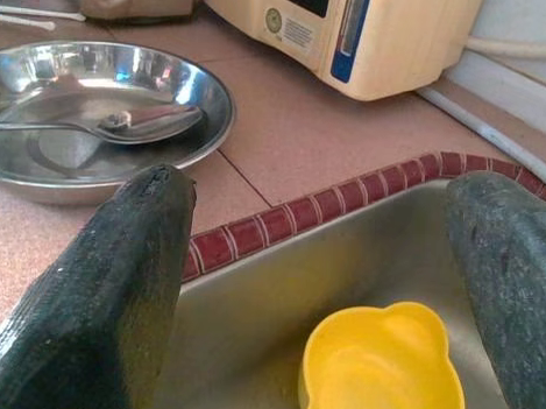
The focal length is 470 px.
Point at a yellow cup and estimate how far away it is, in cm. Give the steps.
Position in the image: (380, 376)
Endpoints: (299, 372), (456, 372)
Span in the image = 456 - 299 = 157 px
Real span ~ 10.9 cm
Depth = focal length * real span / span in the image = 470 * 10.9 / 157 = 32.6 cm
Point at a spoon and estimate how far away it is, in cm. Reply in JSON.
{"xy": [84, 127], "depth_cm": 27.4}
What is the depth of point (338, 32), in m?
0.329
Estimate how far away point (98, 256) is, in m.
0.065
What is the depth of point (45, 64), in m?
0.289
